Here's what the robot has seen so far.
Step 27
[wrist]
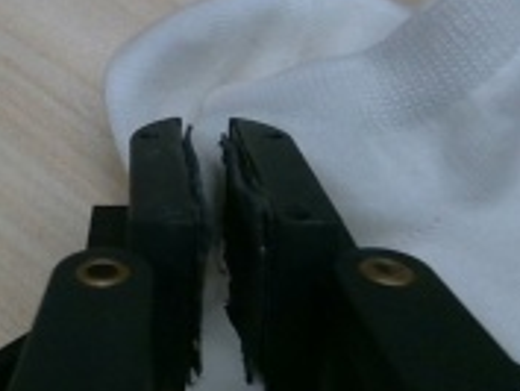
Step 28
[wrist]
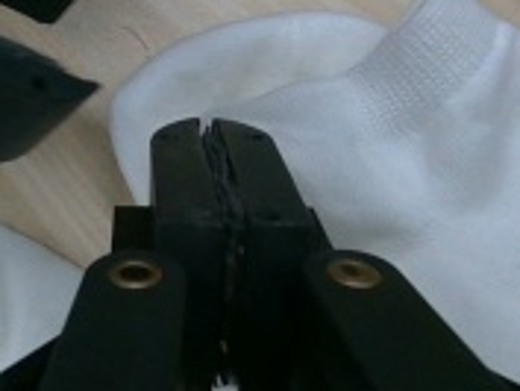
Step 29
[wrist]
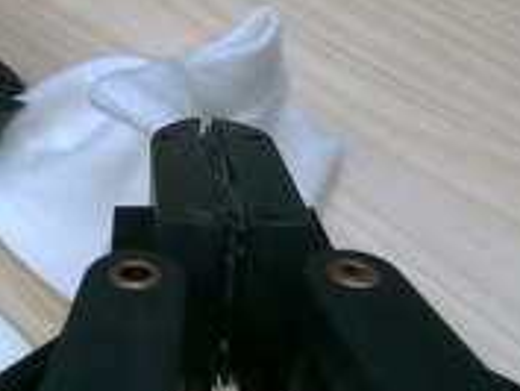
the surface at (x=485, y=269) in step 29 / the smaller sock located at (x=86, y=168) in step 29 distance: 11 cm
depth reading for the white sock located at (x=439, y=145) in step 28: 10 cm
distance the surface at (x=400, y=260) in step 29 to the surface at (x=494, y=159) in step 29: 4 cm
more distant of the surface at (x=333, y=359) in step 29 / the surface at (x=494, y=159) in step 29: the surface at (x=494, y=159) in step 29
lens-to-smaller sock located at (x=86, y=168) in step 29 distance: 18 cm
